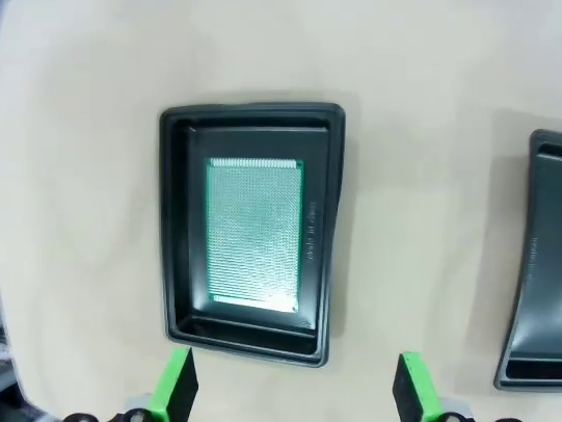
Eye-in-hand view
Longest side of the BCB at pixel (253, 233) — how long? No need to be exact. around 5 inches
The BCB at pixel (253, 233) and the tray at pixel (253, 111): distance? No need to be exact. That's roughly 4 inches.
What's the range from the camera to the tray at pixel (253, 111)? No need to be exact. 10 inches from the camera.
